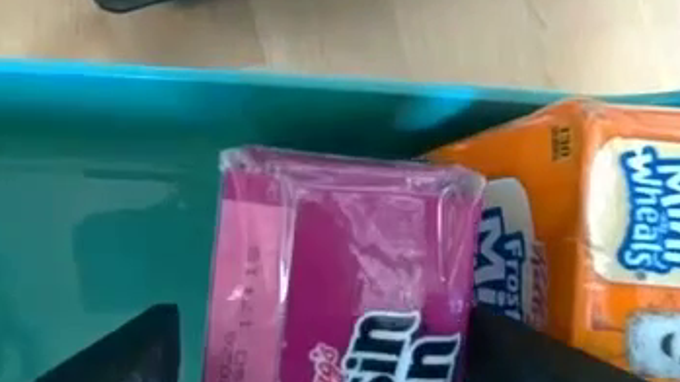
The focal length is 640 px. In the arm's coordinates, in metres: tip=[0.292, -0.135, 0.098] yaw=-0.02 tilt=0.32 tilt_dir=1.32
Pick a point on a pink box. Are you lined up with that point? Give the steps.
Pink box: at (328, 375)
Going straight down, the gripper lands at: (328, 335)
Gap right in the picture ≈ -0.003 m
Gap up in the picture ≈ -0.003 m
Picture right, in the arm's axes = (cos(yaw), sin(yaw)) = (cos(-0.02), sin(-0.02)) = (1.000, -0.020)
Picture up, in the arm's axes = (-sin(yaw), cos(yaw)) = (0.020, 1.000)
Move = gap right * picture right + gap up * picture up = -0.003 * (1.000, -0.020) + (-0.003) * (0.020, 1.000) = (-0.003, -0.003) m
Target = tip + move = (0.292, -0.135) + (-0.003, -0.003) = (0.289, -0.138) m
Distance to move = sqrt((-0.003)^2 + (-0.003)^2) = 0.004 m
Lined up (within 0.02 m)? 0.004 < 0.02, so yes
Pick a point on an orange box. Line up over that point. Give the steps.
Orange box: at (671, 260)
Going straight down, the gripper lands at: (328, 335)
Gap right in the picture ≈ 0.048 m
Gap up in the picture ≈ 0.014 m
Picture right, in the arm's axes = (cos(yaw), sin(yaw)) = (cos(-0.02), sin(-0.02)) = (1.000, -0.020)
Picture up, in the arm's axes = (-sin(yaw), cos(yaw)) = (0.020, 1.000)
Move = gap right * picture right + gap up * picture up = 0.048 * (1.000, -0.020) + 0.014 * (0.020, 1.000) = (0.048, 0.013) m
Target = tip + move = (0.292, -0.135) + (0.048, 0.013) = (0.340, -0.122) m
Distance to move = sqrt(0.048^2 + 0.013^2) = 0.050 m
Lined up already (within 0.02 m)? 0.050 >= 0.02, so no
